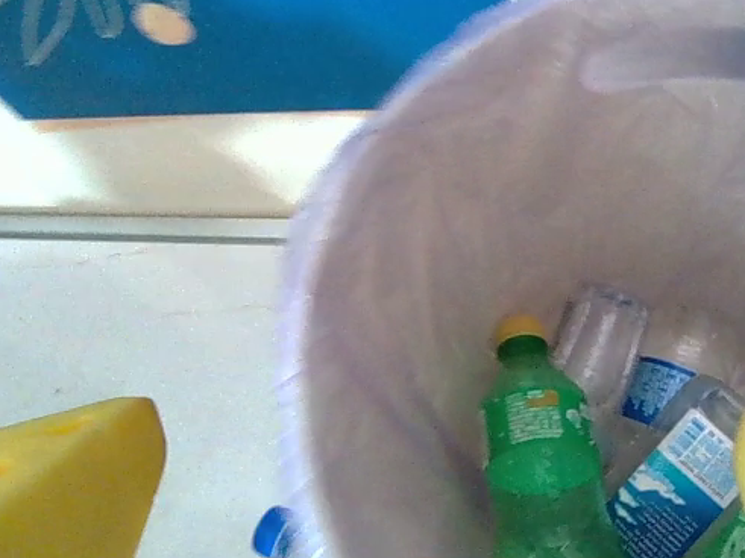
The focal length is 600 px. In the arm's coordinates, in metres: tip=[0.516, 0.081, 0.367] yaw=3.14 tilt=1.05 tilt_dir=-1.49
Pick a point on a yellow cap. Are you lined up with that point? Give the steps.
Yellow cap: at (521, 329)
Where the gripper would land if lowered vertically: (512, 545)
Gap right in the picture ≈ 0.011 m
Gap up in the picture ≈ 0.122 m
Picture right, in the arm's axes = (cos(yaw), sin(yaw)) = (cos(3.14), sin(3.14)) = (-1.000, 0.002)
Picture up, in the arm's axes = (-sin(yaw), cos(yaw)) = (-0.002, -1.000)
Move = gap right × picture right + gap up × picture up = 0.011 × (-1.000, 0.002) + 0.122 × (-0.002, -1.000) = (-0.011, -0.122) m
Goal = tip + move = (0.516, 0.081) + (-0.011, -0.122) = (0.505, -0.041) m
Length of the move = √((-0.011)² + (-0.122)²) = 0.122 m
Lined up (within 0.02 m)? 0.122 ≥ 0.02, so no
